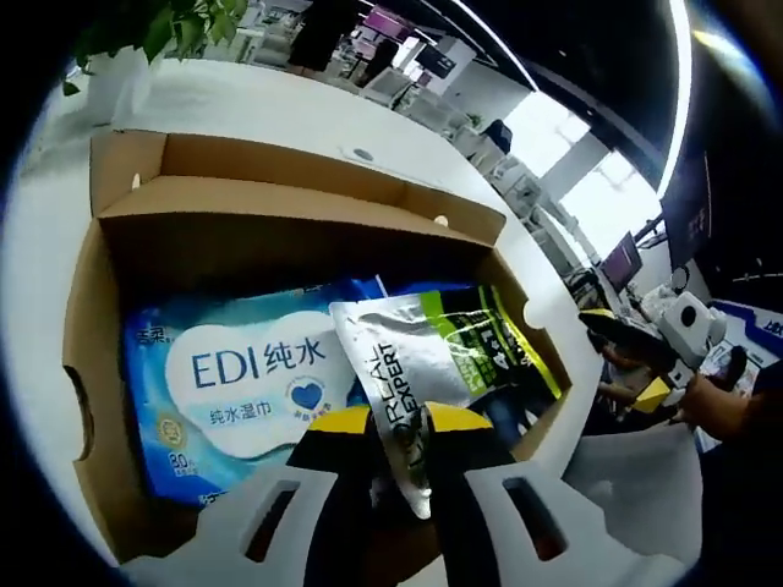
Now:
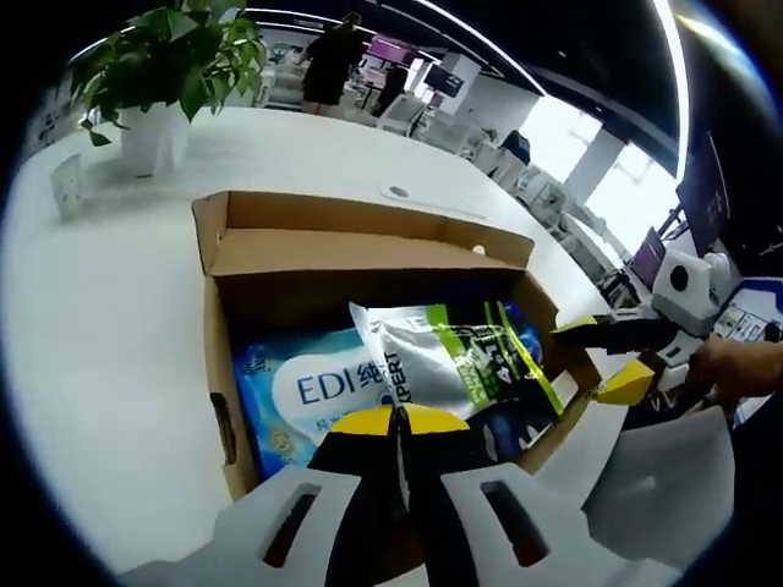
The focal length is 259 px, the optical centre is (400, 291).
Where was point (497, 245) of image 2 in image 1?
[462, 217]
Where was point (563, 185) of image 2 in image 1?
[540, 180]
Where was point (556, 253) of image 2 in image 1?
[525, 242]
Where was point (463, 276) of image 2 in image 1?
[414, 243]
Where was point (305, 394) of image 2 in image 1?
[199, 375]
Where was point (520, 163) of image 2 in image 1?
[499, 151]
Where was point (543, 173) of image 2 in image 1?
[521, 165]
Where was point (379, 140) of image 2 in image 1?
[357, 106]
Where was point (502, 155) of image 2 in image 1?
[482, 142]
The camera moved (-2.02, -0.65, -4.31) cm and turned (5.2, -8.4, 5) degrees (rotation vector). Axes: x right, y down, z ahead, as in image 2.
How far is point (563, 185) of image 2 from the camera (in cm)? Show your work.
In image 1: (540, 180)
Lens distortion: too large to triangulate
Estimated depth: about 409.4 cm
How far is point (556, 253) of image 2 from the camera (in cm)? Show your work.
In image 1: (525, 242)
Lens distortion: too large to triangulate
Estimated depth: about 71.8 cm
